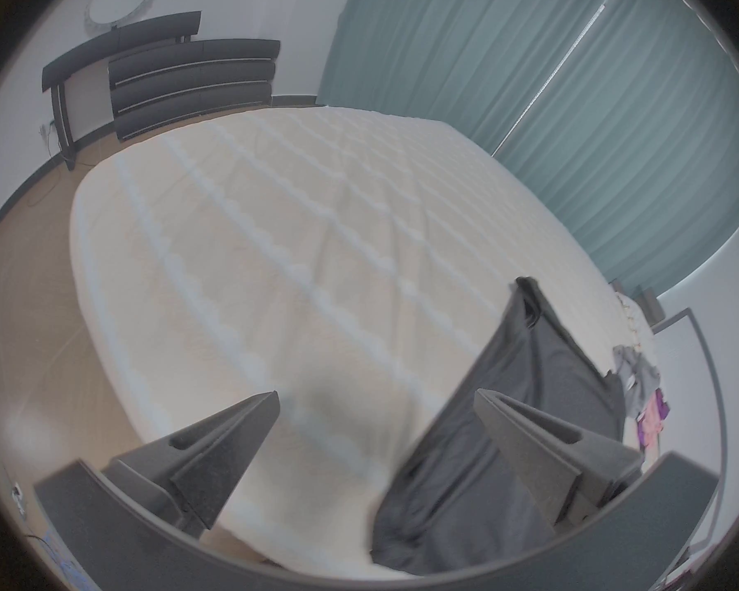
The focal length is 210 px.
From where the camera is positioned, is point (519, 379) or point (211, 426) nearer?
point (211, 426)

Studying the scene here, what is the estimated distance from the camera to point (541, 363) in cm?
23.3

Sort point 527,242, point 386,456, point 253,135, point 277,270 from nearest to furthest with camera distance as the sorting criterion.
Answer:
1. point 386,456
2. point 277,270
3. point 253,135
4. point 527,242

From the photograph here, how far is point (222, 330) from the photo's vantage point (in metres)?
0.14

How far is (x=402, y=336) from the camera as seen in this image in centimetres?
18.8

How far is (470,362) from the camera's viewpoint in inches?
7.91

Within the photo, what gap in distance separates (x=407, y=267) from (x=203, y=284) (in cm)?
19.7

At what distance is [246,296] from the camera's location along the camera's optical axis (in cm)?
15.6

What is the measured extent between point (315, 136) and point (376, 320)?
0.35 m

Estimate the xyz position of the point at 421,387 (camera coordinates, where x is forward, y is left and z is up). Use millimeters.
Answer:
(171, -44, -79)

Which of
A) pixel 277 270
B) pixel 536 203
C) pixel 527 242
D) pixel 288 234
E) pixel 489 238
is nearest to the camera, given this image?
pixel 277 270

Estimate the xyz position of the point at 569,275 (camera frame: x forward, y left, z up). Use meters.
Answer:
(0.478, -0.589, 0.056)

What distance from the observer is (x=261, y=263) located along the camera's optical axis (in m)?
0.17

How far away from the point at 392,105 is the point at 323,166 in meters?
1.64

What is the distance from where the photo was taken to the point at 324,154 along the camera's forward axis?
297mm

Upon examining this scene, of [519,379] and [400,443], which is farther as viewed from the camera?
[519,379]

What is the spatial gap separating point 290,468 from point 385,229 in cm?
24.9

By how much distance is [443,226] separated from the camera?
306 mm

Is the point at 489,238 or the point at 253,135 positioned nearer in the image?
the point at 253,135

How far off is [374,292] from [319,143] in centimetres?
29.3

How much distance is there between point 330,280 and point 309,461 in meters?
0.14

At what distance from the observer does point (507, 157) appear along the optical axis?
1088 millimetres

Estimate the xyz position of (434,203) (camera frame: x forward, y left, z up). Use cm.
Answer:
(33.4, -10.9, 15.6)
